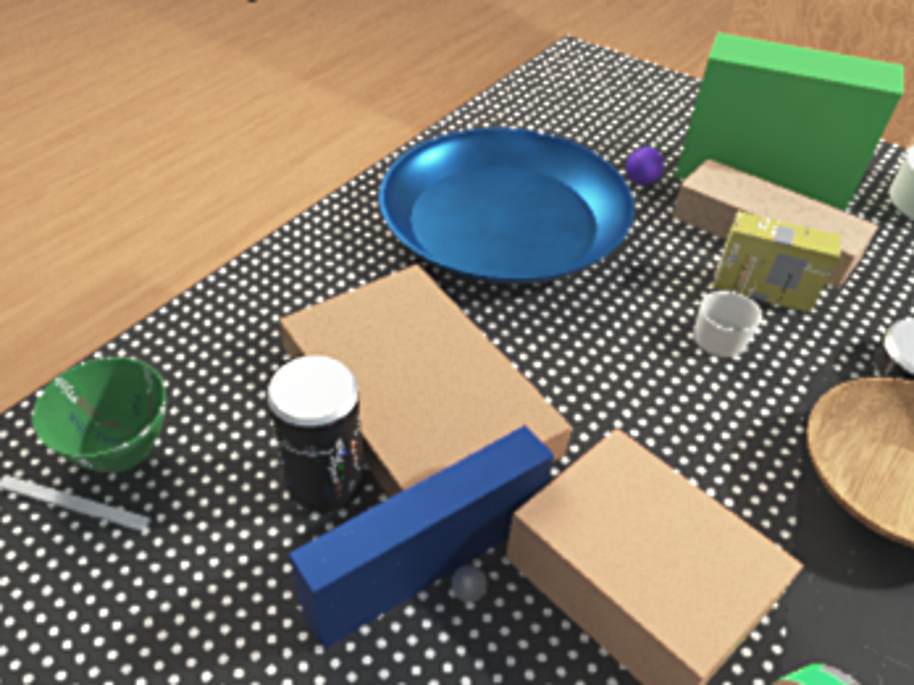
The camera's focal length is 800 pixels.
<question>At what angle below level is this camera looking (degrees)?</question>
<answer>45°.</answer>
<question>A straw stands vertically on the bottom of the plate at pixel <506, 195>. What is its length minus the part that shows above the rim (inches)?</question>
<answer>1.3 inches.</answer>
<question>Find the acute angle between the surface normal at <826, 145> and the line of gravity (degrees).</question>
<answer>90°.</answer>
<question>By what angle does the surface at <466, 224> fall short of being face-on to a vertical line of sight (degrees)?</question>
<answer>0°.</answer>
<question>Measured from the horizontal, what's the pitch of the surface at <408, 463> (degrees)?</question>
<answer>1°.</answer>
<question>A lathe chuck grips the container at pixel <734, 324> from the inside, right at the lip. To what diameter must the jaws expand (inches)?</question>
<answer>2.1 inches.</answer>
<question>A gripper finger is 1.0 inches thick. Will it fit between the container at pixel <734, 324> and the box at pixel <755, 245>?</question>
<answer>Yes.</answer>
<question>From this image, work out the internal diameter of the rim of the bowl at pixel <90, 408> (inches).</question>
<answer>4.1 inches.</answer>
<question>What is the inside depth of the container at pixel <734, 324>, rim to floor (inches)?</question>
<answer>1.3 inches.</answer>
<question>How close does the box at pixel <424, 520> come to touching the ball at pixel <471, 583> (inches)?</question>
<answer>0.3 inches.</answer>
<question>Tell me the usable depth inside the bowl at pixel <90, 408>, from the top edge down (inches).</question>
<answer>2.0 inches.</answer>
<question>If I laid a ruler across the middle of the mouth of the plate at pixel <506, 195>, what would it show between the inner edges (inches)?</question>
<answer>10.7 inches.</answer>
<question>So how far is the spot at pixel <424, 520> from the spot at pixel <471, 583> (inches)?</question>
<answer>2.9 inches.</answer>
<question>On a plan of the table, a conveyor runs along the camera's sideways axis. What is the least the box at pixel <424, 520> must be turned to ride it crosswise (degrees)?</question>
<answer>52°.</answer>
